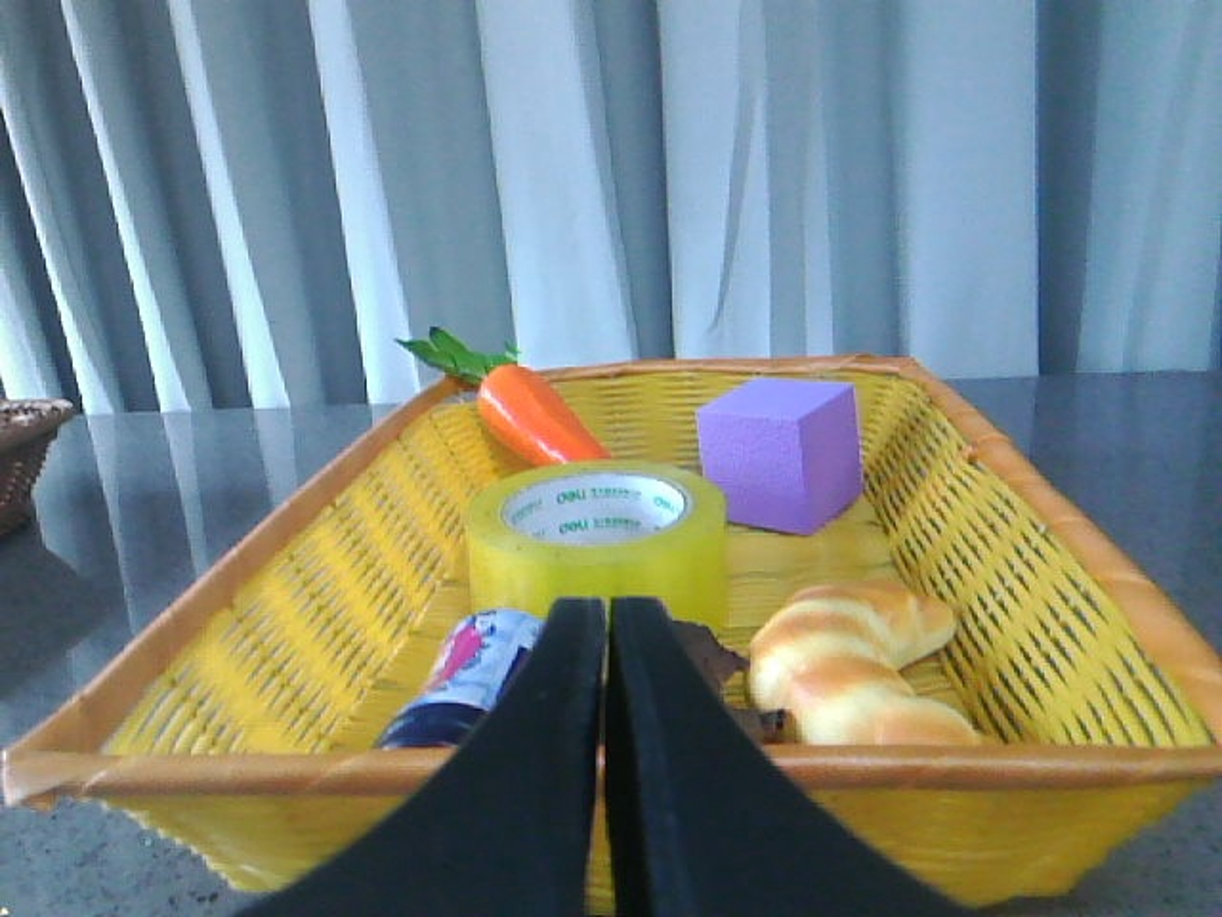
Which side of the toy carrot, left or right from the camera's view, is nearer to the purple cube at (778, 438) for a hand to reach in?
Right
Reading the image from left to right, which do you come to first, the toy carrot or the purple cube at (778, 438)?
The toy carrot
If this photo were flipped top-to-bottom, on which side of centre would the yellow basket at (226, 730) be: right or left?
Left
